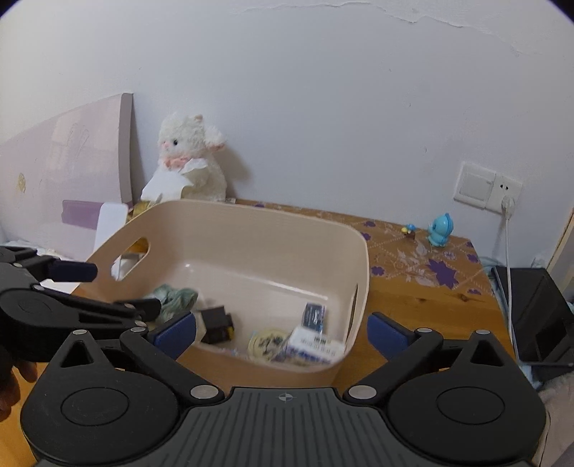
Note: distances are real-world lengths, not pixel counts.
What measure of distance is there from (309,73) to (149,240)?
0.416 m

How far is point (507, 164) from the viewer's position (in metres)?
0.407

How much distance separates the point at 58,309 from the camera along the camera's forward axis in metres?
0.098

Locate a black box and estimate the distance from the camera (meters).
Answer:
[217, 323], 0.301 meters

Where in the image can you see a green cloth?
(176, 296)

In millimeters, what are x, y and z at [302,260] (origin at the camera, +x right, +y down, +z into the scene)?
(22, 10, 362)

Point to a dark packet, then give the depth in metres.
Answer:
(315, 314), 0.325 metres

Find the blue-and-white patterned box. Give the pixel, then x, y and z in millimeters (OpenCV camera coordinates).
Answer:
[310, 346], at (19, 73, 201)

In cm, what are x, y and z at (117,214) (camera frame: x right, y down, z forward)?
(-25.4, -5.8, 34.7)

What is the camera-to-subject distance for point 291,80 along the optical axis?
0.450 metres

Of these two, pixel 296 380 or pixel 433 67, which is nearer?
pixel 296 380

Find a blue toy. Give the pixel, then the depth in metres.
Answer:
(440, 230), 0.480 metres

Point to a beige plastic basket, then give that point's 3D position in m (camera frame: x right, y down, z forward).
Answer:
(250, 230), at (-0.047, -0.031, 0.360)

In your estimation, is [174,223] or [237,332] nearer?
[237,332]

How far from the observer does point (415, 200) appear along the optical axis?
52.6cm

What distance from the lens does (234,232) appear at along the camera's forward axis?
0.369 m

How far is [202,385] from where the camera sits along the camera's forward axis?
6.0cm

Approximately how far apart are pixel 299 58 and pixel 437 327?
52.7 cm

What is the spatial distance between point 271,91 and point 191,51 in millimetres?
217

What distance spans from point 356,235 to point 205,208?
0.207m

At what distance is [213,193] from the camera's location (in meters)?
0.541

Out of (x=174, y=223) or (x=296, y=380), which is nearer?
(x=296, y=380)

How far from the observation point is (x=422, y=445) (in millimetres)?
37
